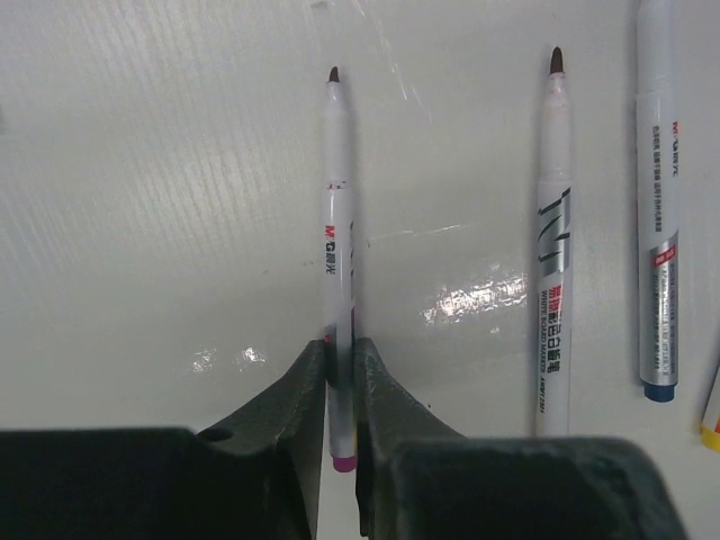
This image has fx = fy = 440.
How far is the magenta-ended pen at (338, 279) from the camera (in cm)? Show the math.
Physical size: about 13.0 cm
Edge pixels: (337, 68), (339, 471)
Size in pixels = sqrt((339 - 337)^2 + (471 - 68)^2) = 403 px
Depth = focal length * physical size / size in pixels = 440 * 13.0 / 403 = 14.2 cm
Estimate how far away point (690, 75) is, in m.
0.121
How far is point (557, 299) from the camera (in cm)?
13.4
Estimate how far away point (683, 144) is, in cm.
12.7
